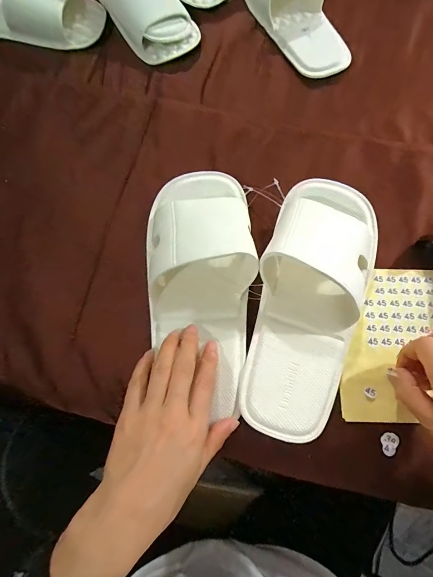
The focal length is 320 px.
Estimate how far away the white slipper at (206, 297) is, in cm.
33.0
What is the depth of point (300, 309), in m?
0.29
